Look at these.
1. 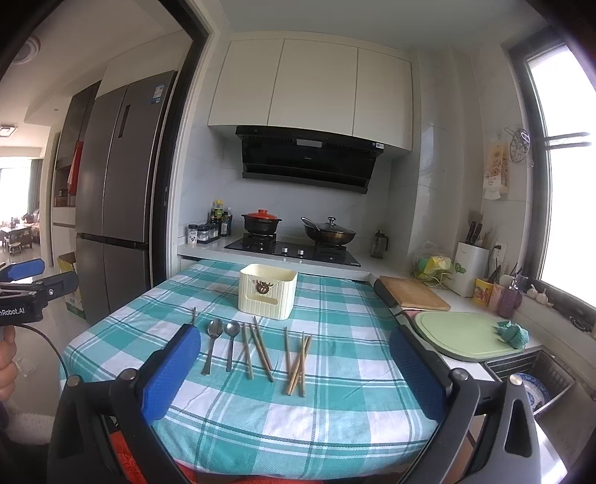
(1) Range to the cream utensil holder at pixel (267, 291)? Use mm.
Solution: That's 654 mm.
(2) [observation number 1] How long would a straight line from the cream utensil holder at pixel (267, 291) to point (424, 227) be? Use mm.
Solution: It comes to 983 mm.
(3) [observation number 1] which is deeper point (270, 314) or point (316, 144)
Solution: I'd go with point (316, 144).
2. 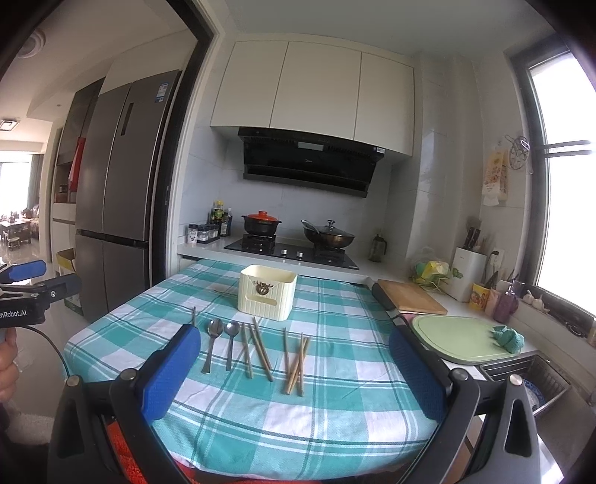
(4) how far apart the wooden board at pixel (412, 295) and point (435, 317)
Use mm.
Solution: Close to 204 mm.
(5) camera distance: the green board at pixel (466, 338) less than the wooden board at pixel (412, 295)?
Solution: Yes.
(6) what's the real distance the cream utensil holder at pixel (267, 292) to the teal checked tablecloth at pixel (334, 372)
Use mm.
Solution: That's roughly 305 mm.
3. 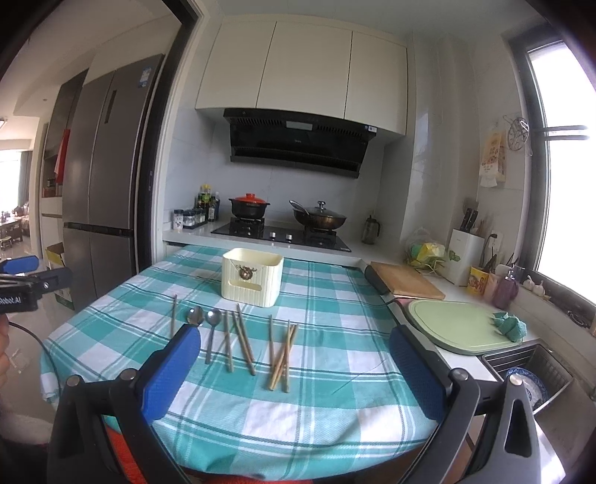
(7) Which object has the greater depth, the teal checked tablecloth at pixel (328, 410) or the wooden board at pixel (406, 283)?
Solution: The wooden board, I'd say.
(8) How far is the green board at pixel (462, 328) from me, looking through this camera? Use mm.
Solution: The green board at pixel (462, 328) sits about 465 mm away.
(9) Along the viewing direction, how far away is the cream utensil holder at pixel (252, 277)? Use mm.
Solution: The depth is 615 mm.
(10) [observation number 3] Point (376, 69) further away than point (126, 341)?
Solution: Yes.
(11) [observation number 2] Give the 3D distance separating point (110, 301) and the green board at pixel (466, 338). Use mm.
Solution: I'd say 1920 mm.
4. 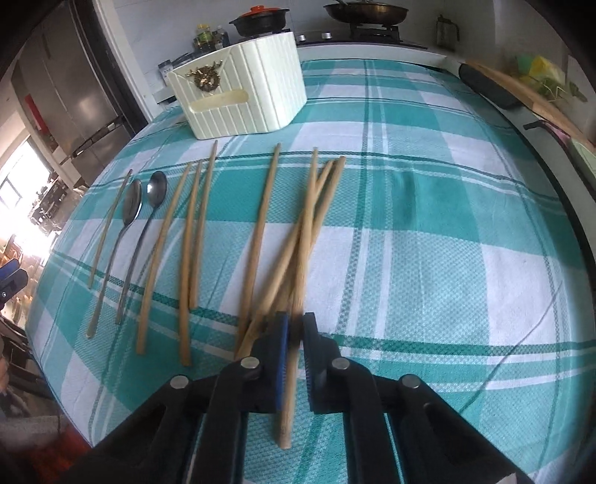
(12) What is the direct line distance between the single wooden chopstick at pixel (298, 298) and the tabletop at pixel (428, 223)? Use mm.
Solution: Close to 110 mm.
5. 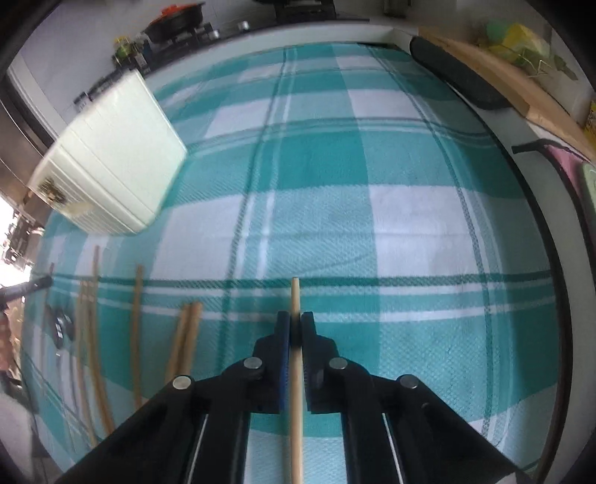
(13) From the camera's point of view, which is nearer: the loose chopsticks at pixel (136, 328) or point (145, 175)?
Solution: The closer one is the loose chopsticks at pixel (136, 328).
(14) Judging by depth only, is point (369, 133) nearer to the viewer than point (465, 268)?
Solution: No.
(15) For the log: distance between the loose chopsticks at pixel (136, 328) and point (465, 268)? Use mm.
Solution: About 248 mm.
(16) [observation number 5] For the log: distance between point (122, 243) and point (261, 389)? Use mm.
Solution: Looks like 216 mm.
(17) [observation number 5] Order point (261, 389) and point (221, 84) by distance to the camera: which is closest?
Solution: The nearer one is point (261, 389).
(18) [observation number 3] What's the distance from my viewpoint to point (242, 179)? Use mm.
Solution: I'd estimate 1567 mm.
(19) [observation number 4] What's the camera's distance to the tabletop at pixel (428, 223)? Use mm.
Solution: Close to 147 mm.
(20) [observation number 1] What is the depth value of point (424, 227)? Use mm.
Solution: Looks like 1133 mm.
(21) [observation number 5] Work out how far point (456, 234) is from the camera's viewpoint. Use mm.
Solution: It's 132 mm away.
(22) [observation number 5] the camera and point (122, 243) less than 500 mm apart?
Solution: Yes.
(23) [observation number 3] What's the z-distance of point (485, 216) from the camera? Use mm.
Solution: Depth: 815 mm.
